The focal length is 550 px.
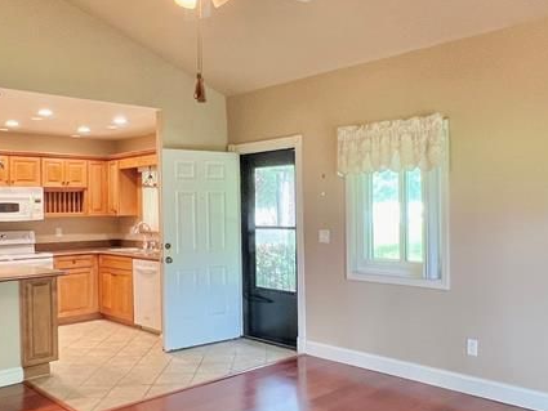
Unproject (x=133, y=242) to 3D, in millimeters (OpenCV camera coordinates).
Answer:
(-2121, 596, 8334)

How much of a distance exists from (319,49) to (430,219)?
1.70 m

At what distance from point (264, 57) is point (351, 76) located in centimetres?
79

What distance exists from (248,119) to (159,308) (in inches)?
95.4

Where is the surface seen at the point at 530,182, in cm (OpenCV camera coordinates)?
(178, -15, 384)

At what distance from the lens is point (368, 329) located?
15.8 ft

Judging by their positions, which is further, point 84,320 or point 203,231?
point 84,320

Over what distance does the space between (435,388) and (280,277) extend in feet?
6.79

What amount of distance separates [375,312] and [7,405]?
9.93 ft

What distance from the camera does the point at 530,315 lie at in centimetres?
379

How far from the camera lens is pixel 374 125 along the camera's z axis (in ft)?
15.3

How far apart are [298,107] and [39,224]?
436 centimetres

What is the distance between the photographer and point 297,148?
17.8ft

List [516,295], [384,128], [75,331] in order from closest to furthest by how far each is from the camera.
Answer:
[516,295]
[384,128]
[75,331]

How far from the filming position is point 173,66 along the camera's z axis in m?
5.55

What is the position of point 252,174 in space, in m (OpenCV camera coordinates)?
(-0.23, -0.31, 6.06)

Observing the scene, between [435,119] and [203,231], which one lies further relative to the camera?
[203,231]

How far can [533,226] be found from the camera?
3.81 m

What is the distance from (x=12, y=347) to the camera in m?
4.51

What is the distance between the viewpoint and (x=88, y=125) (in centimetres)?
674

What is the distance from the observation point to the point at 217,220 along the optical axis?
5785 millimetres

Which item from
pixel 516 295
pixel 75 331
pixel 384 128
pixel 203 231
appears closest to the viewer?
pixel 516 295
